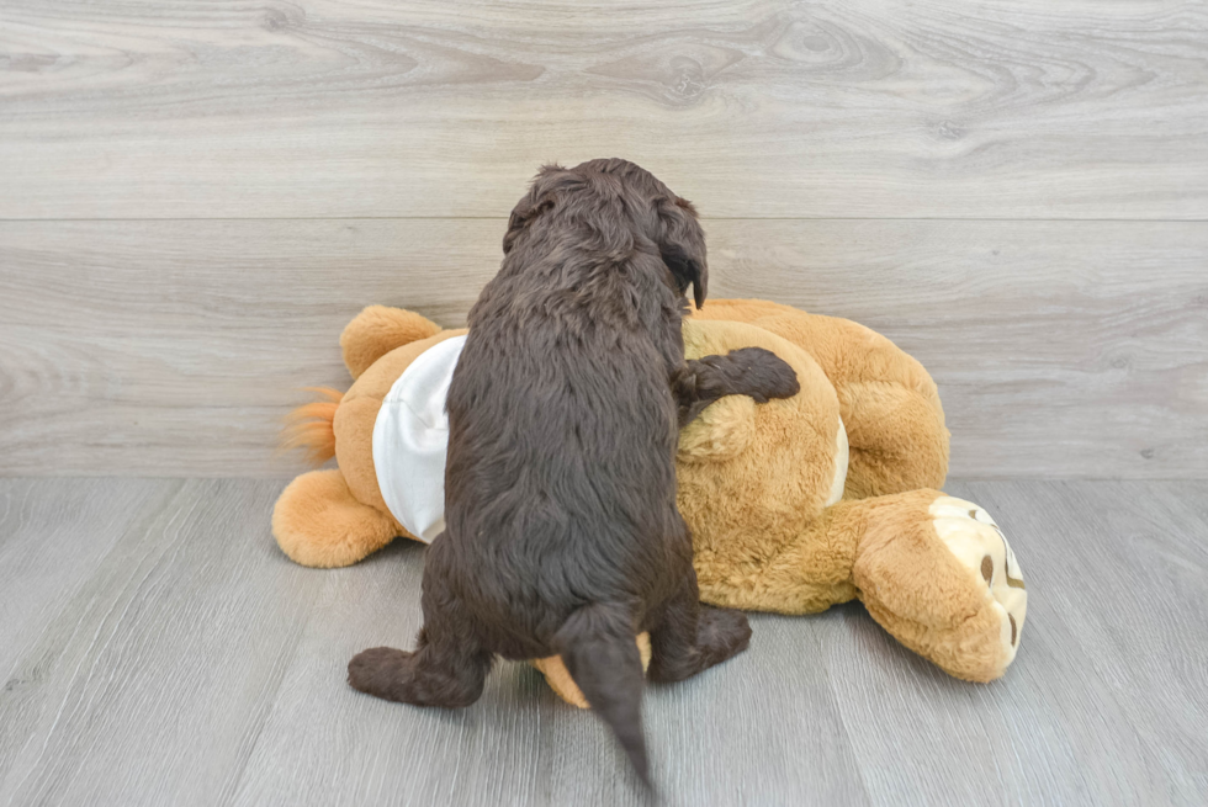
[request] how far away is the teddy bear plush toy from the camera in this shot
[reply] About 81.7cm.
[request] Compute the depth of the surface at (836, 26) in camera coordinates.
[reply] About 92.3cm.
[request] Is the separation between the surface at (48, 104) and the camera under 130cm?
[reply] Yep.
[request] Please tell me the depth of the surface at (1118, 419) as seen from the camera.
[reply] About 106.0cm.
